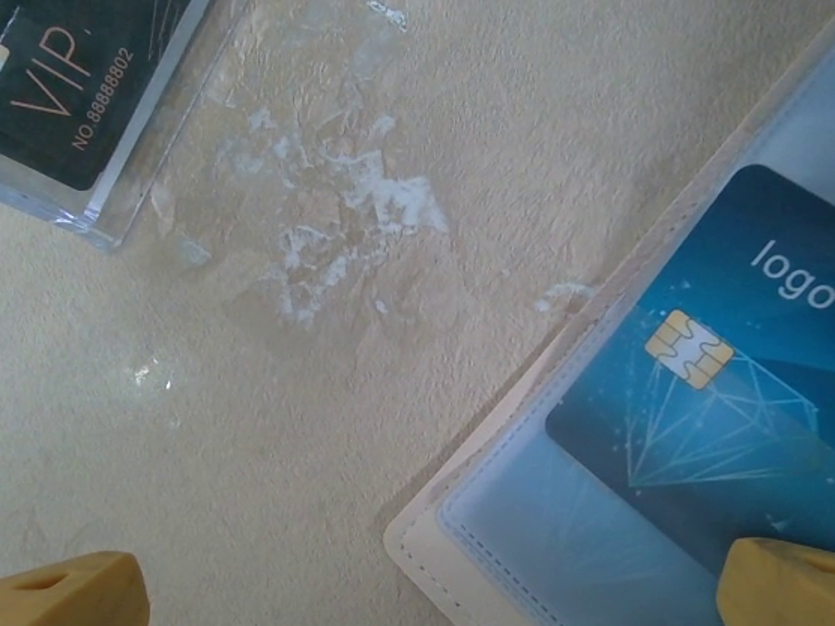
Out of the black VIP card @ x=74, y=60 and the card holder @ x=577, y=589, which is farther from where the gripper's fingertips are? Answer in JSON.
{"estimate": "black VIP card"}

Compared with the blue credit card @ x=727, y=409, is the gripper farther left? Answer in JSON.
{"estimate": true}

Does the blue credit card @ x=727, y=409 need to move down or up in the image so that it reaches the card holder @ x=577, y=589? Answer in JSON.
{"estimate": "down"}

Is it true that advancing the gripper 24 millimeters would make its fingertips overshoot the blue credit card @ x=727, y=409? Answer in JSON.
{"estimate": true}

